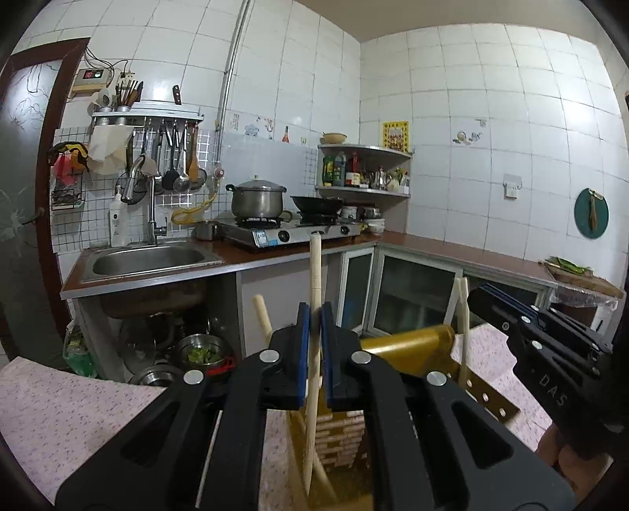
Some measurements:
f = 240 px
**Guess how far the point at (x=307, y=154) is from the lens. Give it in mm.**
1655 millimeters

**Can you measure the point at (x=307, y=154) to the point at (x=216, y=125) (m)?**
0.71 meters

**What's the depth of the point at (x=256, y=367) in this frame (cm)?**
7 centimeters

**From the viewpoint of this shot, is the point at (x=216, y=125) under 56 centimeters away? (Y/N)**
N

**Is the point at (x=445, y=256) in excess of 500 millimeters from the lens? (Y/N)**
Y

